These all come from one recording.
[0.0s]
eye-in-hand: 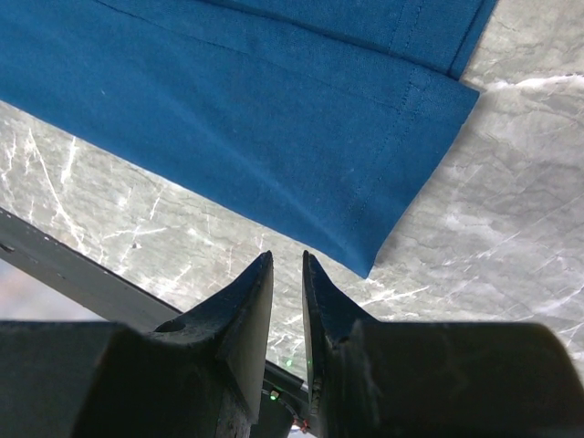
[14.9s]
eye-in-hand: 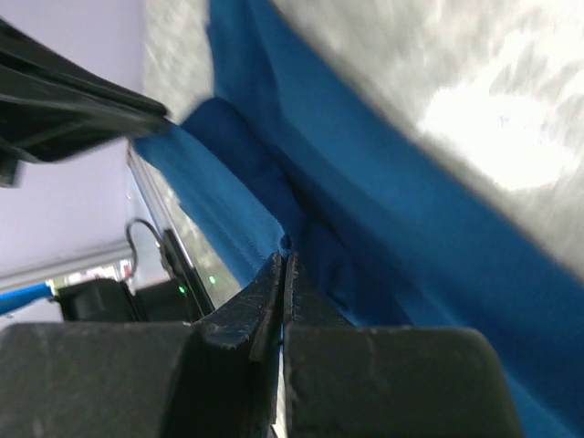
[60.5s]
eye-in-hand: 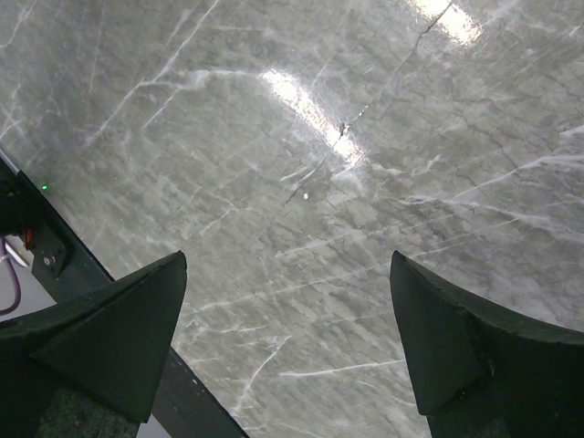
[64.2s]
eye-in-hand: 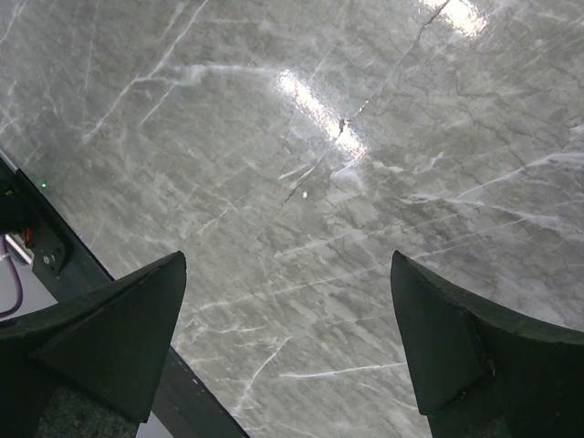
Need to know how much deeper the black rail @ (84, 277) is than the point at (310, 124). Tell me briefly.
The gap is 7.8in.
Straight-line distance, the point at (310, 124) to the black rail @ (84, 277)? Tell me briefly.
Just about 14.1in.
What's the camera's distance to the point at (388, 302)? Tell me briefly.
Maybe 9.7in.
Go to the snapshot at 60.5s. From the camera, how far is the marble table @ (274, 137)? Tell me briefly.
The camera is 10.1in from the marble table @ (274, 137).
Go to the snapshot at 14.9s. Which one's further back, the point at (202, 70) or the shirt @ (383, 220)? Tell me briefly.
Farther: the point at (202, 70)
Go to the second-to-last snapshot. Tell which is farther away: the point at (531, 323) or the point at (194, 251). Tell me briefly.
The farther one is the point at (194, 251).
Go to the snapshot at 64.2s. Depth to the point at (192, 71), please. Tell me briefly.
Around 10.4in.
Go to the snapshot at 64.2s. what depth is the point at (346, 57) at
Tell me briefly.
I'd estimate 8.3in.
